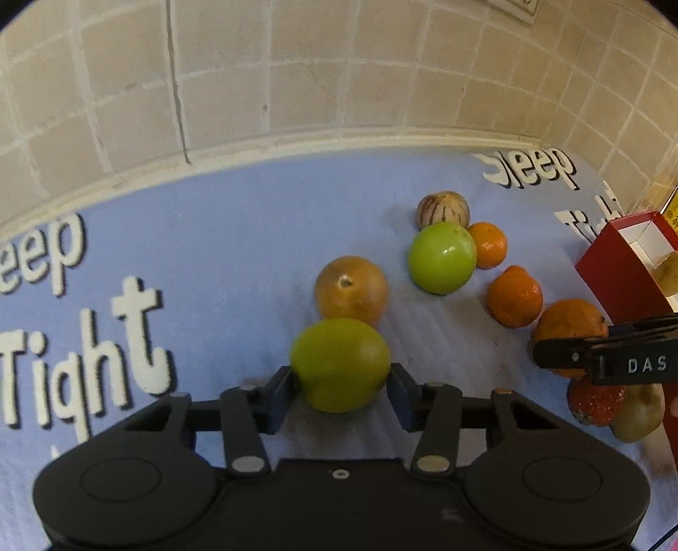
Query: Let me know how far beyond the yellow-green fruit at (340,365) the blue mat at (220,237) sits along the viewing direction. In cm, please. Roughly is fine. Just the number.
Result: 9
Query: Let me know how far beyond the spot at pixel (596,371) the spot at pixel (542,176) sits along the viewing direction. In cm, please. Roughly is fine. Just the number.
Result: 22
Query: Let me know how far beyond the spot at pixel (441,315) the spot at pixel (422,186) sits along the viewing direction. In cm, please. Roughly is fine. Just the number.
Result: 8
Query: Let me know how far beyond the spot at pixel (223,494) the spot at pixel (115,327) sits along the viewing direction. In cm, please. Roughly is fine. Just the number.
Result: 12
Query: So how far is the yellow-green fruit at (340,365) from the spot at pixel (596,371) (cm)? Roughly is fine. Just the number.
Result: 12
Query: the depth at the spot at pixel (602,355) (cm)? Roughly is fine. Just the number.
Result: 11
